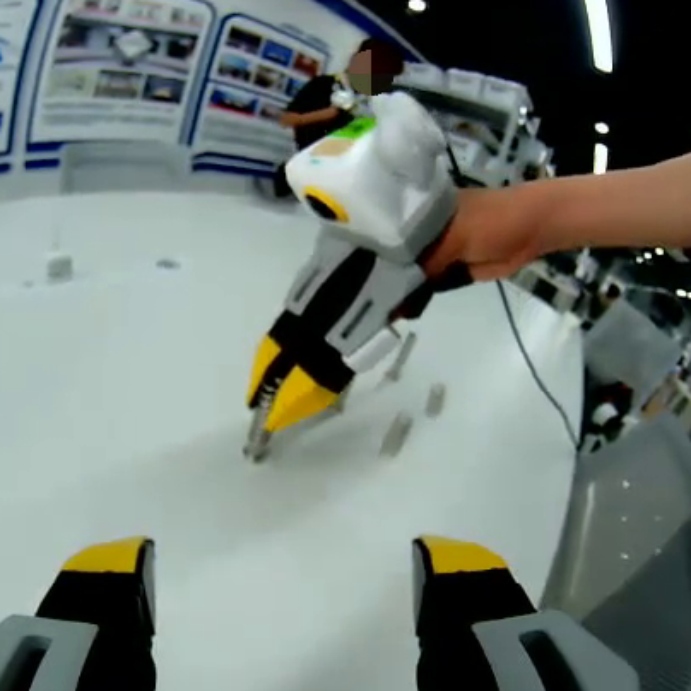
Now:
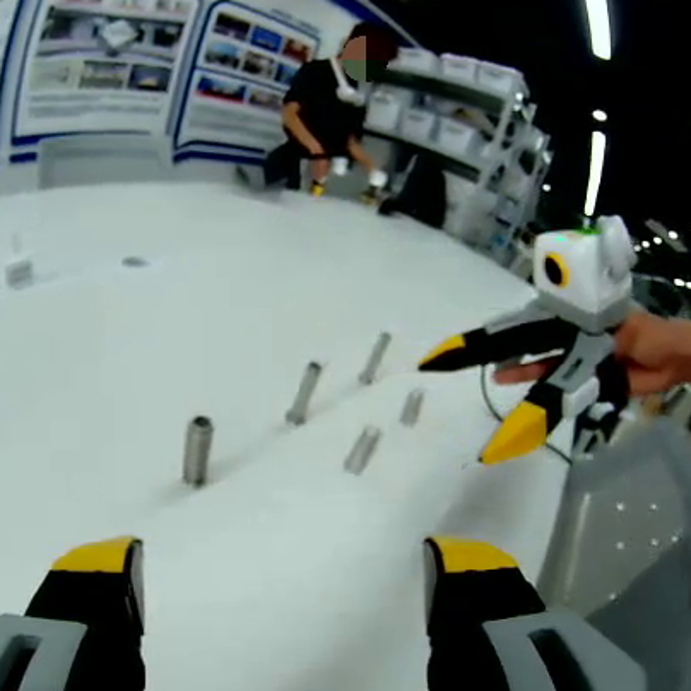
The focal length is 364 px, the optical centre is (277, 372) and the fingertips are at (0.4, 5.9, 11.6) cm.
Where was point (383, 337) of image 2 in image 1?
[409, 337]
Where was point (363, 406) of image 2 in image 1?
[389, 400]
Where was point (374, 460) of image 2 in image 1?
[405, 447]
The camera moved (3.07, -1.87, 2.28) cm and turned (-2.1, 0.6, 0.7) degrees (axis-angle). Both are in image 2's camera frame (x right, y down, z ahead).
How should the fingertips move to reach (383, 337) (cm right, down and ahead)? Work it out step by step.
In image 1: (409, 337)
Lens distortion: too large to triangulate
Estimated depth ≈ 34.7 cm
Right of the camera ≈ 10.5 cm
Down from the camera ≈ -3.4 cm
Offset = (right, down, depth) − fingertips = (10.5, -3.4, 34.7) − (0.4, 5.9, 11.6) = (10.1, -9.3, 23.1) cm
Between the fingers? no
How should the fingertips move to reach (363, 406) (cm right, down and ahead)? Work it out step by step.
In image 1: (389, 400)
Lens distortion: too large to triangulate
Estimated depth ≈ 34.6 cm
Right of the camera ≈ 8.4 cm
Down from the camera ≈ 3.3 cm
Offset = (right, down, depth) − fingertips = (8.4, 3.3, 34.6) − (0.4, 5.9, 11.6) = (8.0, -2.6, 23.0) cm
Between the fingers? no
